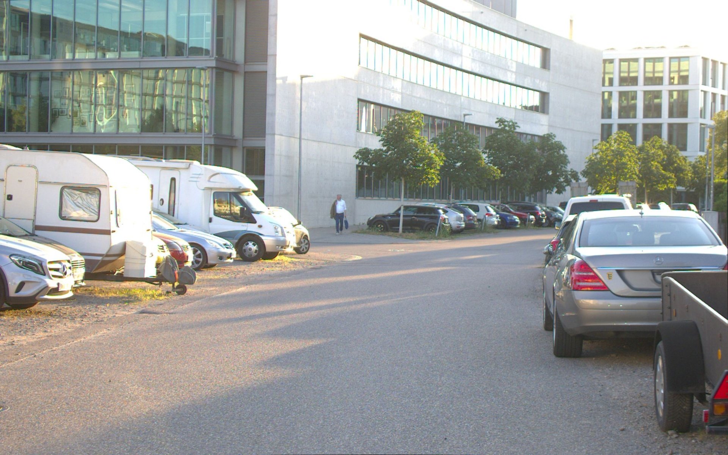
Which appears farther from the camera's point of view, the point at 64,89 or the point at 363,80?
the point at 363,80

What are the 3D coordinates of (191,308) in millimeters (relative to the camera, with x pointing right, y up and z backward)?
(-2634, -1312, -20074)

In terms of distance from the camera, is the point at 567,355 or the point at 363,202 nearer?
the point at 567,355

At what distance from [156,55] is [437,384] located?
5082 centimetres

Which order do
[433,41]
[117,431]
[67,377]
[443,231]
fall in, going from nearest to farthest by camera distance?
[117,431] < [67,377] < [443,231] < [433,41]

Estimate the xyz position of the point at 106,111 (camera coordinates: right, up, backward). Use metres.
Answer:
(-11.97, 5.19, -61.04)

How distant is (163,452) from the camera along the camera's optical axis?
8198 mm

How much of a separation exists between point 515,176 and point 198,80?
2439cm

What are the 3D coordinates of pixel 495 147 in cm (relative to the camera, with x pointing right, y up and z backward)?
(794, 448, -7741)

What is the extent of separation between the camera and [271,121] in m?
60.5

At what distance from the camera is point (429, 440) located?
8.60 meters

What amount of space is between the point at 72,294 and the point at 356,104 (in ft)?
162

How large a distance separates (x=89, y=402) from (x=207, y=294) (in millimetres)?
12277

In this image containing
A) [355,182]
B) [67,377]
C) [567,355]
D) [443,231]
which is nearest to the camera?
[67,377]

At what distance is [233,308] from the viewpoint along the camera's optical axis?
1988cm

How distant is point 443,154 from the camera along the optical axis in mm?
57517

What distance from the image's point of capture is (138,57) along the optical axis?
60.5 meters

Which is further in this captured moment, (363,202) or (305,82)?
(363,202)

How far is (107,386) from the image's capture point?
36.6 ft

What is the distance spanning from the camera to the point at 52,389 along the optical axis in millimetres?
10974

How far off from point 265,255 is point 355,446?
27.4 meters

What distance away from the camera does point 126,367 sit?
40.7ft

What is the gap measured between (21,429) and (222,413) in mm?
1483
